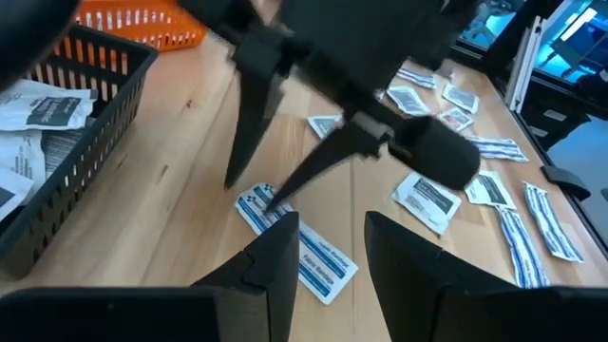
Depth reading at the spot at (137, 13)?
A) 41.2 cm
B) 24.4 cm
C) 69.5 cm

B) 24.4 cm

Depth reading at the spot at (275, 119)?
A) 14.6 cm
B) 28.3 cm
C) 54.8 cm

B) 28.3 cm

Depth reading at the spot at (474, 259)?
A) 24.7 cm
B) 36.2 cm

A) 24.7 cm

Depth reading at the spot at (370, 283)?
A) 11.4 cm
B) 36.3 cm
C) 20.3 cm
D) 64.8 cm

C) 20.3 cm

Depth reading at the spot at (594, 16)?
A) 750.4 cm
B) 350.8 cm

B) 350.8 cm

